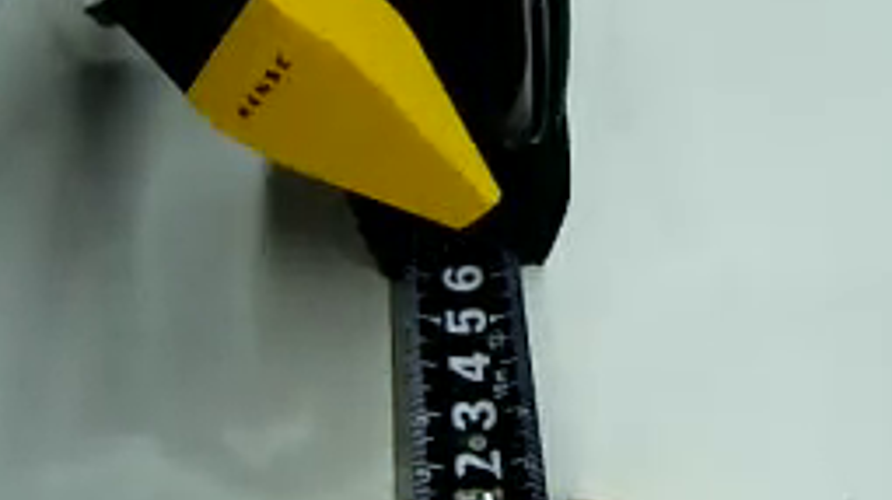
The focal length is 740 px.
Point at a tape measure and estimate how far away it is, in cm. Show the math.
Position in the image: (470, 456)
Edges: (401, 424), (533, 409)
Apparent span = √((533 − 401)² + (424 − 409)²) = 133 px
True span ≈ 2.3 cm
Depth = focal length × true span / apparent span = 740 × 2.3 / 133 = 12.8 cm
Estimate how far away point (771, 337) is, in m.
0.144
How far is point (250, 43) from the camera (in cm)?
10.3
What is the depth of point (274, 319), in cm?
15.3
